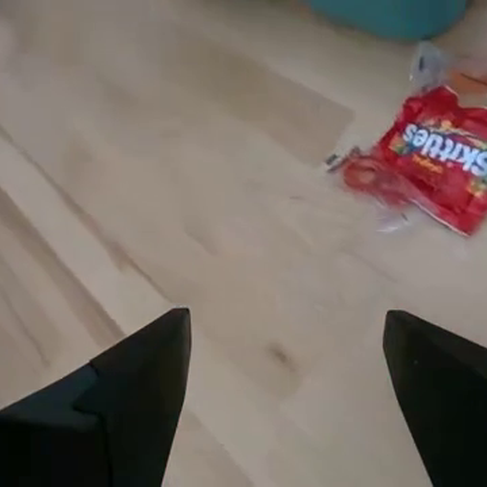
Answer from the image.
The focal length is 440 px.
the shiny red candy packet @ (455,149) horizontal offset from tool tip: right by 110 millimetres
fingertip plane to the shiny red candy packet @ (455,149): 163 millimetres
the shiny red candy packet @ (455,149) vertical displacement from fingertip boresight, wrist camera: up by 19 millimetres
